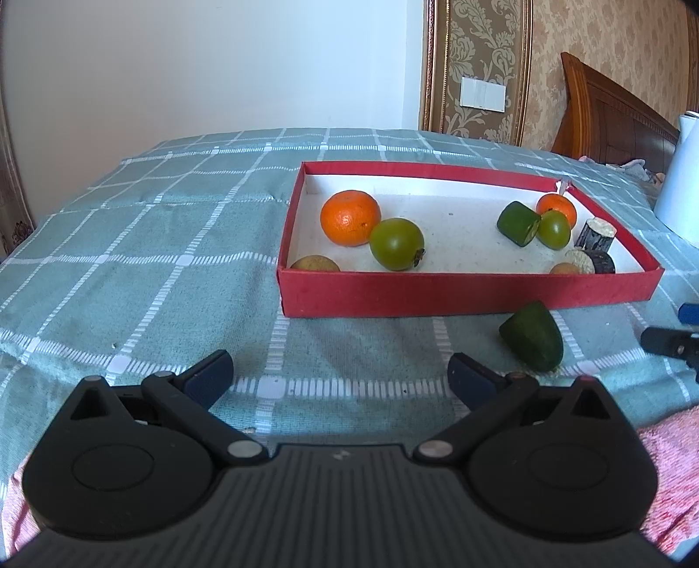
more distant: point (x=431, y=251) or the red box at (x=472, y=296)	Point (x=431, y=251)
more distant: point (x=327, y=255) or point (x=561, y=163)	Point (x=561, y=163)
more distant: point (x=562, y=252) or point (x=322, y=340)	Point (x=562, y=252)
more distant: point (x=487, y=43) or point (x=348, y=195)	Point (x=487, y=43)
